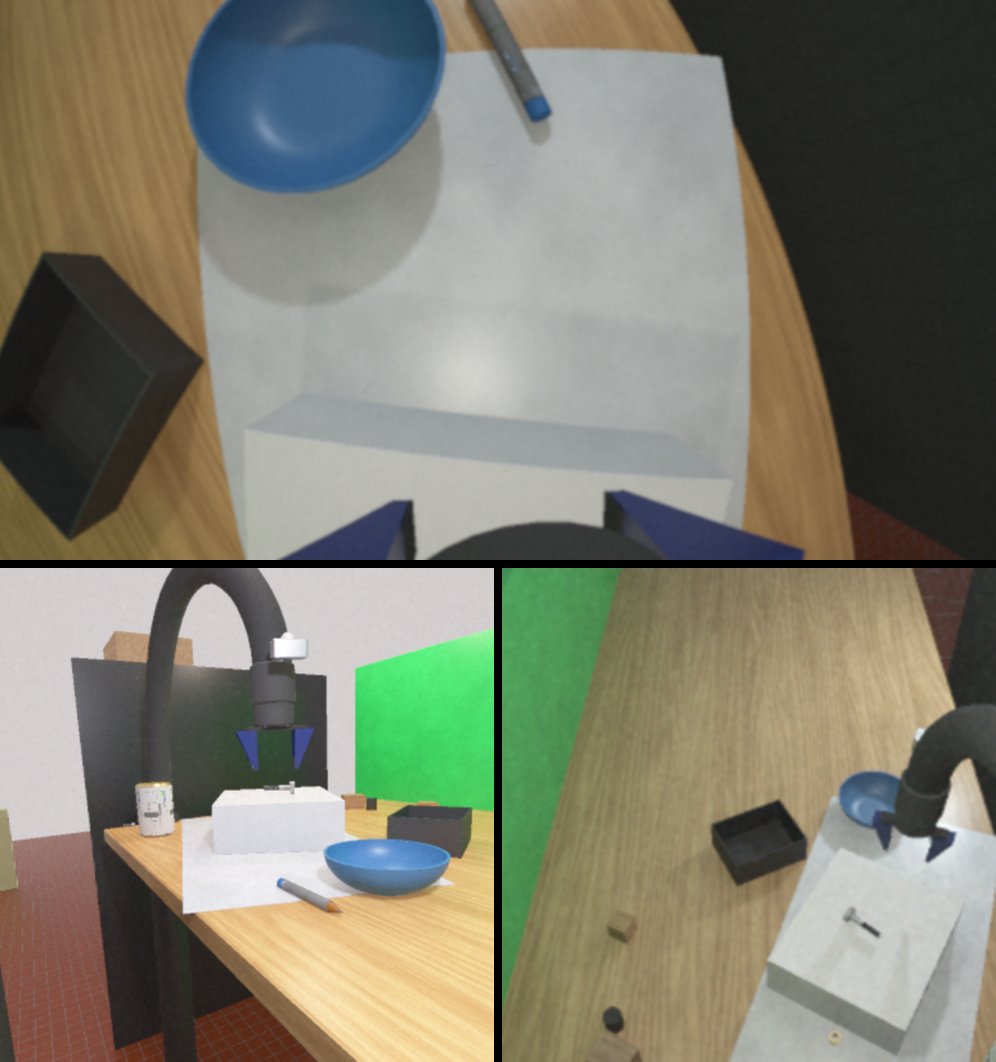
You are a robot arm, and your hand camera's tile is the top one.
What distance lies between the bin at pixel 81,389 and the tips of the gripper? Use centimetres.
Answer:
The bin at pixel 81,389 is 30.3 centimeters away.
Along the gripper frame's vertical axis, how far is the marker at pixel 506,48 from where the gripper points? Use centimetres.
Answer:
20.4 centimeters up relative to the gripper axis.
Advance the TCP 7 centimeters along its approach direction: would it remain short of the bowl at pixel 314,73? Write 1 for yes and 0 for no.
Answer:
1
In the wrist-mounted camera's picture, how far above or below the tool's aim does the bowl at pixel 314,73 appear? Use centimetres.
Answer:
About 19.8 centimeters up.
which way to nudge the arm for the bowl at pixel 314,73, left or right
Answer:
Pretty sure it's left.
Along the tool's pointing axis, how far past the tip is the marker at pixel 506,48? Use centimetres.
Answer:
That'd be 12.2 centimeters.
